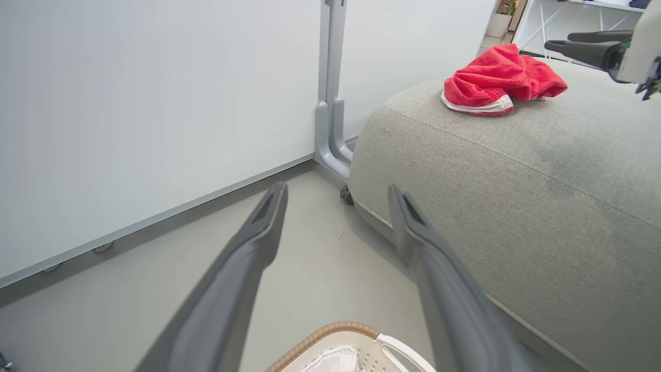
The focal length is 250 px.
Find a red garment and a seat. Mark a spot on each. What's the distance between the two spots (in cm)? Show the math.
Red garment: pixel (491, 77), depth: about 38.0 cm
Seat: pixel (517, 181), depth: about 32.9 cm
Difference across the image: about 15.8 cm
Depth difference = 38.0 - 32.9 = 5.1 cm
Total distance = sqrt(difference across the image^2 + depth difference^2) = sqrt(15.8^2 + 5.1^2) = 16.6 cm
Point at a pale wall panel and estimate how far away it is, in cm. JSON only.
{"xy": [128, 103], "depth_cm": 40.6}
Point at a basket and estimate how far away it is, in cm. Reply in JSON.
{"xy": [330, 328], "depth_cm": 31.4}
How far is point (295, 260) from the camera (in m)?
0.558
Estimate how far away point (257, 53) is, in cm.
51.7
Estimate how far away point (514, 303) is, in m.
0.367
